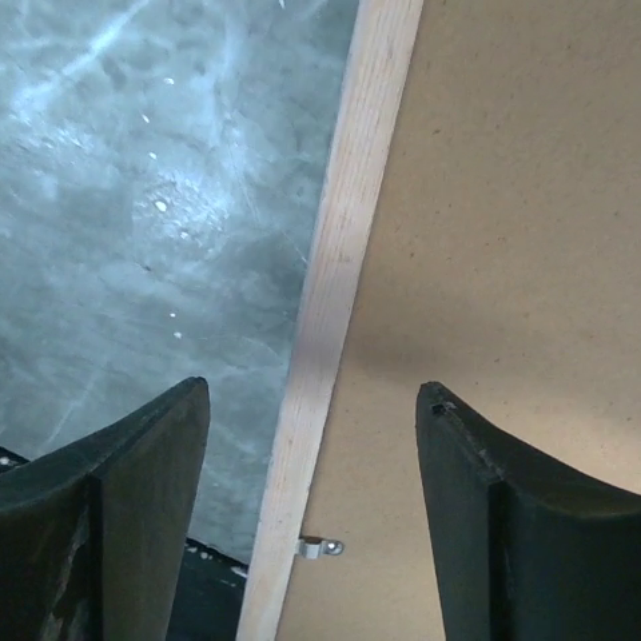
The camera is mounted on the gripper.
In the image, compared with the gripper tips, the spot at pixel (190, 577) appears lower.
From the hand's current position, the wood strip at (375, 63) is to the right.
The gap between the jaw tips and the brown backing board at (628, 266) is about 4.4 in.
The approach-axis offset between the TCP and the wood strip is 2.5 in.
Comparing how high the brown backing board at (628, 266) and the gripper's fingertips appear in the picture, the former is higher.
